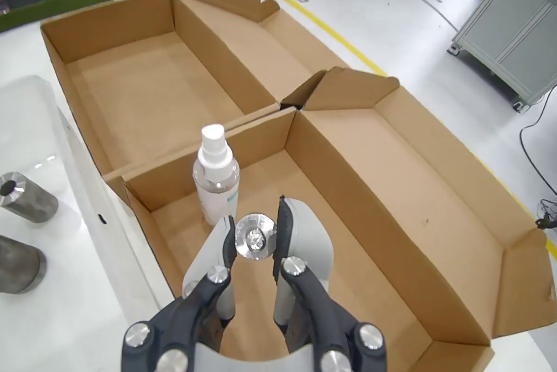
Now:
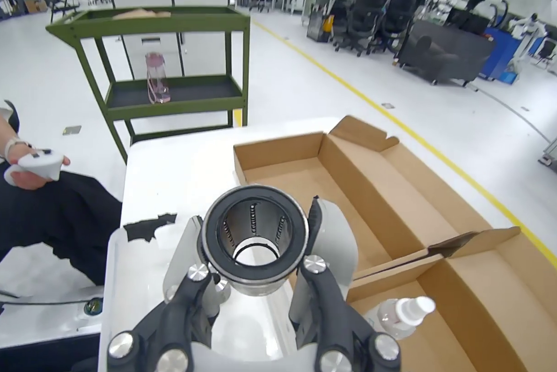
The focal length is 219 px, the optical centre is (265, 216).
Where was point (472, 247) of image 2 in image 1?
[332, 98]
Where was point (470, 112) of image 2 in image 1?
[386, 5]
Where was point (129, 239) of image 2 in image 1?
out of view
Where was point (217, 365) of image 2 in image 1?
on the gripper
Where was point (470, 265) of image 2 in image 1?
[334, 122]
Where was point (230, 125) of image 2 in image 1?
hidden
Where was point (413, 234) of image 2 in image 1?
[267, 90]
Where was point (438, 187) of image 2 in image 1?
[319, 55]
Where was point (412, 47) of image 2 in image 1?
out of view
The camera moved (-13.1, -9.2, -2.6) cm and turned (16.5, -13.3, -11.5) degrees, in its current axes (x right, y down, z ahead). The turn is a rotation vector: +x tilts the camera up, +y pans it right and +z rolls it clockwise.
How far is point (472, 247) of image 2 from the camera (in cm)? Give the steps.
In image 1: (332, 98)
Lens distortion: too large to triangulate
Depth ≈ 30.4 cm
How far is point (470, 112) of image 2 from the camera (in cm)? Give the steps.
In image 1: (386, 5)
Lens distortion: too large to triangulate
Depth ≈ 221.4 cm
